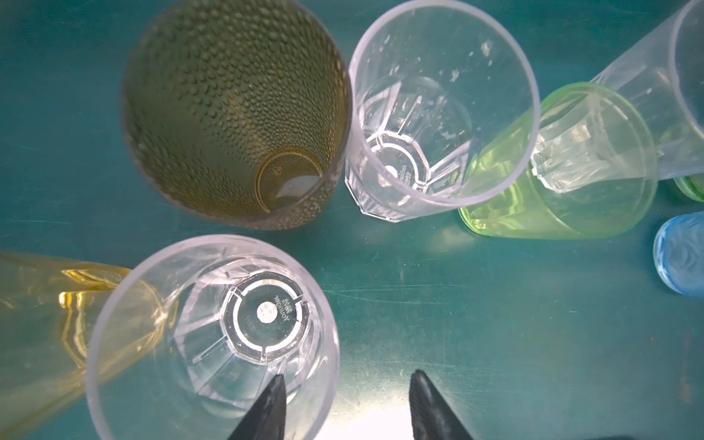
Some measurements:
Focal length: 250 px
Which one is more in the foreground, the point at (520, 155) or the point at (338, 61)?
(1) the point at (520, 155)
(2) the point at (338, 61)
(2) the point at (338, 61)

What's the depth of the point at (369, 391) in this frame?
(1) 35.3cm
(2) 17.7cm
(2) 17.7cm

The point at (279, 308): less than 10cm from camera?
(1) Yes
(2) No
(2) No

